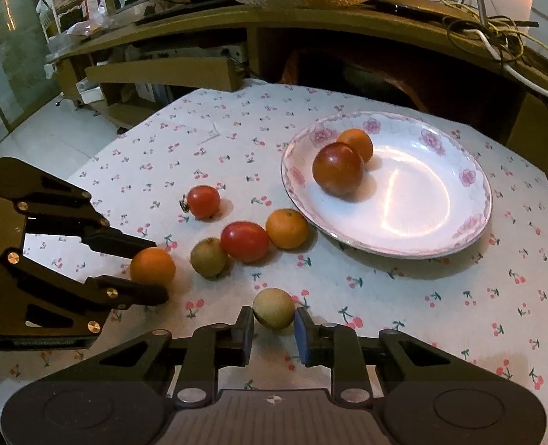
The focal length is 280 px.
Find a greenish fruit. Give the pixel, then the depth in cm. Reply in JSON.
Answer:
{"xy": [209, 257], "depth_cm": 19.0}

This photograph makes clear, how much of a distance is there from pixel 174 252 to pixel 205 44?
17.02 inches

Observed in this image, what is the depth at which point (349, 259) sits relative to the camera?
197mm

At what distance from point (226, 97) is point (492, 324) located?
44.0 centimetres

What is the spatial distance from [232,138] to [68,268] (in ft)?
0.76

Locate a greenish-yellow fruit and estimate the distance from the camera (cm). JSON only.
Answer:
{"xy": [274, 307], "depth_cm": 14.1}

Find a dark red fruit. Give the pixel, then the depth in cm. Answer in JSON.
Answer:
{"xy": [338, 169], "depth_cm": 20.8}

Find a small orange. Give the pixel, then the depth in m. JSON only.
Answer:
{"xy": [357, 143], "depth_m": 0.231}

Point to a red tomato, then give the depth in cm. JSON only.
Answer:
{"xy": [244, 242], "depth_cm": 19.0}

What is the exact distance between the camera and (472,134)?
0.28 metres

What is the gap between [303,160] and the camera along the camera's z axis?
245 millimetres

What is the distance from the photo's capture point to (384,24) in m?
0.26

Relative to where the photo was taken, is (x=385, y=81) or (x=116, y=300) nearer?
(x=116, y=300)

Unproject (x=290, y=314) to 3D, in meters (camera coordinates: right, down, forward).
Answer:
(0.009, 0.049, 0.142)

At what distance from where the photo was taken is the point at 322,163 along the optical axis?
0.22m

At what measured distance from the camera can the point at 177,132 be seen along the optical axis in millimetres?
344

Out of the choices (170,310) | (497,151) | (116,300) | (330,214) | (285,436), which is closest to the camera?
(285,436)

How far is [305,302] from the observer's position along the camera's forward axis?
0.590 ft

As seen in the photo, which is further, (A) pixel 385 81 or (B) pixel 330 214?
(A) pixel 385 81

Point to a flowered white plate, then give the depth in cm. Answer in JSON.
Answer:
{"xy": [424, 222], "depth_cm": 20.2}

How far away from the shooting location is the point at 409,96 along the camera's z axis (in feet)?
1.11

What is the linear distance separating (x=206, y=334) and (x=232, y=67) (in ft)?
1.37

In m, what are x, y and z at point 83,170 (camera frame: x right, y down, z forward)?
(-0.264, -0.078, 0.317)
